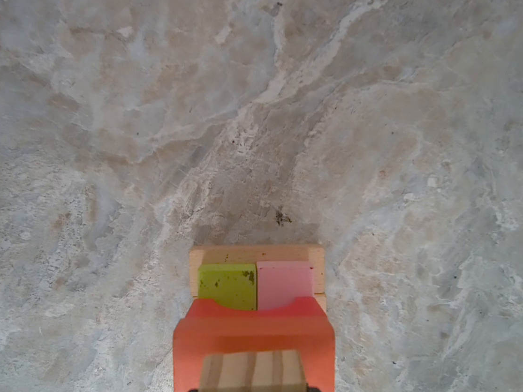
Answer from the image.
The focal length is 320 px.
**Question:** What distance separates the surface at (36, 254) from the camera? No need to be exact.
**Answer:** Approx. 18cm.

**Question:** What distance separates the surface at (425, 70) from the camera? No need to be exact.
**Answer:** Approx. 19cm.

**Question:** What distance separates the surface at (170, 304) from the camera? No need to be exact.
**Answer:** Approx. 18cm.

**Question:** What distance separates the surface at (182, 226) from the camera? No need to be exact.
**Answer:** Approx. 18cm.

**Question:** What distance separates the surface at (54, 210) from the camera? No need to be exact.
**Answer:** Approx. 18cm.

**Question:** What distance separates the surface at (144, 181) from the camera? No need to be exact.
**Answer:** Approx. 18cm.

